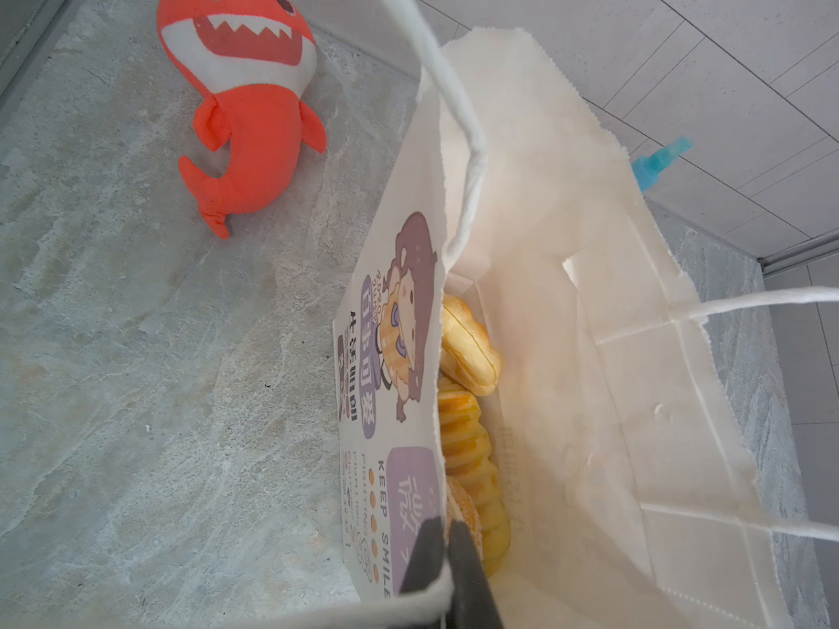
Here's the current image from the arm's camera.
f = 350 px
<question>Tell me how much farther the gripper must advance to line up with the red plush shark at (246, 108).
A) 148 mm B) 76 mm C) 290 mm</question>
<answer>C</answer>
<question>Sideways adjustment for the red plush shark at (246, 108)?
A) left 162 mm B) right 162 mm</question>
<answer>A</answer>
